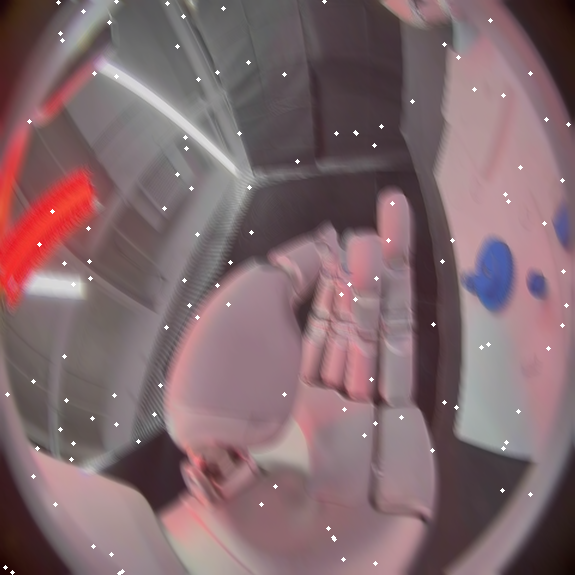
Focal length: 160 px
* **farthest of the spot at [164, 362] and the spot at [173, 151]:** spot at [173, 151]
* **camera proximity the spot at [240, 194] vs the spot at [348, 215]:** spot at [348, 215]
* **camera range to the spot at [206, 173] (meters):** 2.05
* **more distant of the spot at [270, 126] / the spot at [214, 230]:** spot at [214, 230]
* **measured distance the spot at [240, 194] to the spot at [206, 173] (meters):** 1.05
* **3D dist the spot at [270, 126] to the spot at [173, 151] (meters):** 1.54
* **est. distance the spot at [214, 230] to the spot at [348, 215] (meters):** 1.27
